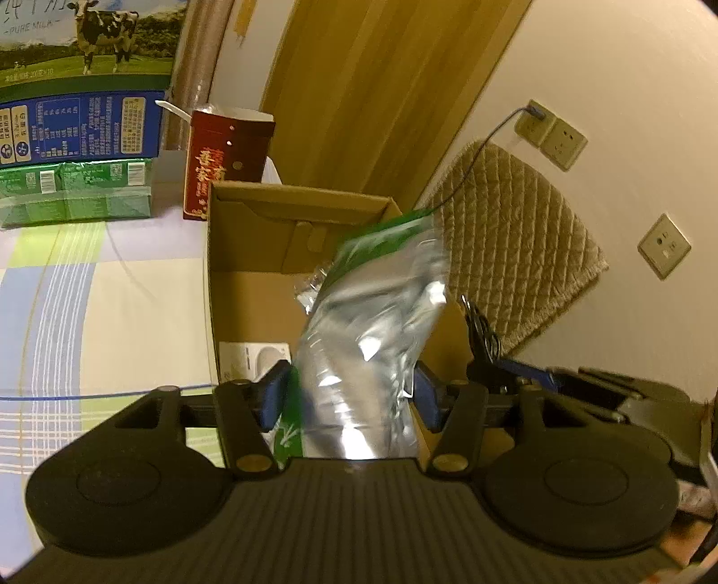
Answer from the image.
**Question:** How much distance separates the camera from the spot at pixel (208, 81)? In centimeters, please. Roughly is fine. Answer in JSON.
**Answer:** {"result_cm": 104}

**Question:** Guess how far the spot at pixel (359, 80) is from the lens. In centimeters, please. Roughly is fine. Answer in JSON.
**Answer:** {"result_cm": 56}

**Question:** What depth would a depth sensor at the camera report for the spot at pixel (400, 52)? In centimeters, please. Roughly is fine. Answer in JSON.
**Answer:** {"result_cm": 53}

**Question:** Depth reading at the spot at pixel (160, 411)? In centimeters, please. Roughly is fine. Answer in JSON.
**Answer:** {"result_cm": 8}

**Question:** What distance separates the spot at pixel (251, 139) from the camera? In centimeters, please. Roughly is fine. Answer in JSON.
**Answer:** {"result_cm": 34}

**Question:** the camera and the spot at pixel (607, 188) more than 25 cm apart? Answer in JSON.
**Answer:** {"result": true}

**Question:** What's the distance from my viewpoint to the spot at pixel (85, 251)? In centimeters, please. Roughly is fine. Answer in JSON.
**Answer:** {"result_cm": 32}

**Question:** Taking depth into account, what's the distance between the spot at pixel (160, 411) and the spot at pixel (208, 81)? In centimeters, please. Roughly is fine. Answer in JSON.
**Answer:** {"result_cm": 137}

